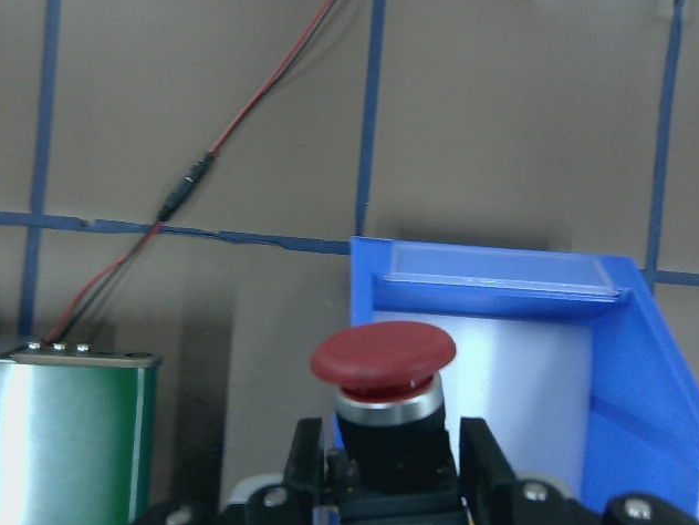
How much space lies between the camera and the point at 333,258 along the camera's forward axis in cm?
39.4

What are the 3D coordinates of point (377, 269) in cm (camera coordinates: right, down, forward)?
(1.8, 0.5, 32.7)

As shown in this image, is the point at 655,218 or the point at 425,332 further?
the point at 655,218

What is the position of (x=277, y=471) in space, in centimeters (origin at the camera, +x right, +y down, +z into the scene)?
(-5.5, 15.9, 39.2)

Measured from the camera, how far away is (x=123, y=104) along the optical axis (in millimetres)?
381

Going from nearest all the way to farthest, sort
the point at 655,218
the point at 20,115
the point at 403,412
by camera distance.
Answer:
the point at 403,412 < the point at 20,115 < the point at 655,218

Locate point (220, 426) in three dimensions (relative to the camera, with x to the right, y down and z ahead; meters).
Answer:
(-0.097, 0.124, 0.388)

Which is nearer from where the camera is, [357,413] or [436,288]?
[357,413]

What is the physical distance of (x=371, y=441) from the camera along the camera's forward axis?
138 millimetres

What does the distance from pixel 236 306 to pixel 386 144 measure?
16.8cm

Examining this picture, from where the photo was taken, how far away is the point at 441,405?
142mm

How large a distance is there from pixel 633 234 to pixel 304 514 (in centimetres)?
38.9

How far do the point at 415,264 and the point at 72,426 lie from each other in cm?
23.4

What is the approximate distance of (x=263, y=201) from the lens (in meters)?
0.390

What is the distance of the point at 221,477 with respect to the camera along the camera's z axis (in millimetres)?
388

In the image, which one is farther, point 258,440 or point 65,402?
point 258,440

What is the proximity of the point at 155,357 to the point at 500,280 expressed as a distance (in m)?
0.227

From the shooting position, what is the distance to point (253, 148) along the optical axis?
0.389 m

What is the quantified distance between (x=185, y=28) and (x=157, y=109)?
0.209 feet

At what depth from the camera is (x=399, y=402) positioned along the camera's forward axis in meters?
0.135

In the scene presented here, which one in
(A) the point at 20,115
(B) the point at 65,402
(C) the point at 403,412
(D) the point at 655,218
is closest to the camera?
(C) the point at 403,412

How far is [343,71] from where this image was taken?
39.3 cm

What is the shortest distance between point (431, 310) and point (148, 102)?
259 millimetres
